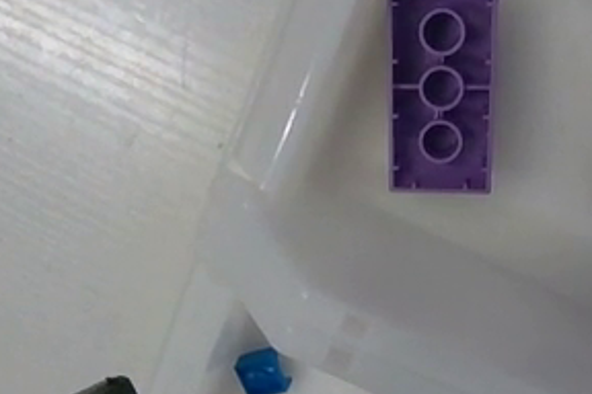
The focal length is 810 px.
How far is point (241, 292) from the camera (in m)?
0.231
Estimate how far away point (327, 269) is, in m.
0.225
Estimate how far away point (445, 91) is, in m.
0.241
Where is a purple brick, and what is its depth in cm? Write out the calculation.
Pixel: (442, 15)
Opposite edges: (391, 84), (490, 84)
Apparent size = 490 − 391 = 99 px
True size ≈ 2.9 cm
Depth = focal length × true size ÷ apparent size = 810 × 2.9 ÷ 99 = 23.7 cm
